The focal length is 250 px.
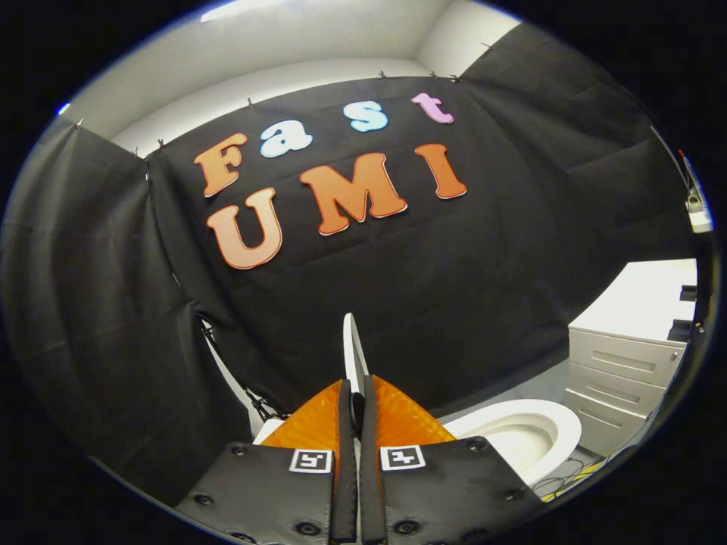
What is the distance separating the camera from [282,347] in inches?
41.31

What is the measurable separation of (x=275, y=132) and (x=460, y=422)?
4.912 ft

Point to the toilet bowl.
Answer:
[566,431]

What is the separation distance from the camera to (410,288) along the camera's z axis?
1.045 m

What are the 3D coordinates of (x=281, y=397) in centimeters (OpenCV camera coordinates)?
(-43.6, 75.8, 111.4)

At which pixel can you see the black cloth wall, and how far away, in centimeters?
(486, 288), 109.1 centimeters

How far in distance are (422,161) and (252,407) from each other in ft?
5.468

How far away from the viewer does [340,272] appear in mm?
1008

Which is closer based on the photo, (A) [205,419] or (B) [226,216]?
(A) [205,419]

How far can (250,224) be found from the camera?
0.951m

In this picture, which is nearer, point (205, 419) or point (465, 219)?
point (205, 419)

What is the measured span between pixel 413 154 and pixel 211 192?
0.948 metres

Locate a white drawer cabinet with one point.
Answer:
(622, 371)

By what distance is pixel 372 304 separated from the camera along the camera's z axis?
1037 mm

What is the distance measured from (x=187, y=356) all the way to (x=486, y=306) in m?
1.359

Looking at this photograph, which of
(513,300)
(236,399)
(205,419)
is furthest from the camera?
(513,300)

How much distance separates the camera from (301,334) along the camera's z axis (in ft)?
3.401

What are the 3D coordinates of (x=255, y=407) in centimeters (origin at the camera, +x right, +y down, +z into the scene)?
(-57.5, 82.4, 104.8)

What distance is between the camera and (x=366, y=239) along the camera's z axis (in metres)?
1.010

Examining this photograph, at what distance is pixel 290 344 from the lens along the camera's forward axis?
1.045 m

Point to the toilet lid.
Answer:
(354,344)
